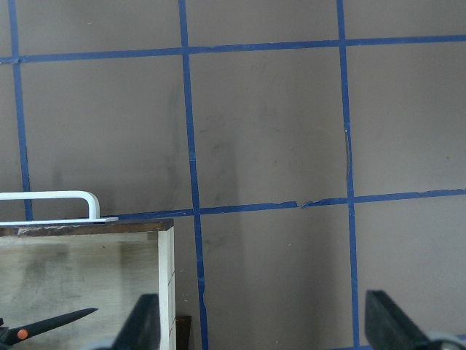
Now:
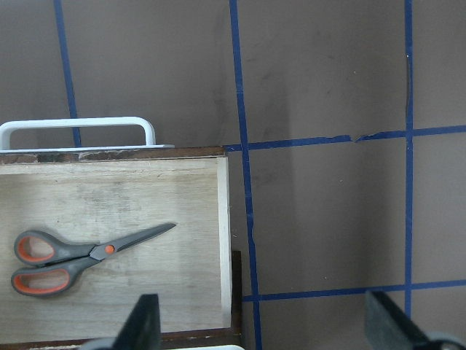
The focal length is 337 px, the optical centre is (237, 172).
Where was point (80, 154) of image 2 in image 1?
[20, 230]
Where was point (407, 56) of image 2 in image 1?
[345, 131]
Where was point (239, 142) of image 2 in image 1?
[191, 207]
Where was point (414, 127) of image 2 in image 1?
[355, 195]
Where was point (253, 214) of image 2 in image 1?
[204, 278]
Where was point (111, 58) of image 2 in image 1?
[67, 125]
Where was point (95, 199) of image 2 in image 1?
[36, 270]
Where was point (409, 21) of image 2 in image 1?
[346, 100]
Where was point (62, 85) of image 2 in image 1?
[16, 150]
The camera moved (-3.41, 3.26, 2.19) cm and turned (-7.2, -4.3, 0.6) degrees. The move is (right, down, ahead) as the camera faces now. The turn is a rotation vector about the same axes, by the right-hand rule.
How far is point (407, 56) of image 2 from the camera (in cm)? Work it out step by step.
Match in image 1: (345, 131)
Lens distortion: small
Without the rotation = (345, 131) rotated by (7.2, 4.3, -0.6) degrees = (376, 84)
Shift in x = 376 - 407 = -31 px
Pixels from centre = 376 - 237 = 139 px
Depth = (focal length · move right - pixels from centre · move ahead) / shift = (337 · (-3.41) - 139 · 2.19) / (-31) = (-1149.17 - 304.41) / (-31) = -1453.58 / (-31) = 46.9 cm
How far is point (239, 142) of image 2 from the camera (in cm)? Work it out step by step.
Match in image 1: (191, 207)
Lens distortion: small
Without the rotation = (191, 207) rotated by (7.2, 4.3, -0.6) degrees = (217, 165)
Shift in y = 165 - 142 = 23 px
Pixels from centre = 165 - 172 = -7 px
Depth = (focal length · move down - pixels from centre · move ahead) / shift = (337 · 3.26 - (-7) · 2.19) / 23 = (1098.62 - (-15.33)) / 23 = 1113.95 / 23 = 48.4 cm
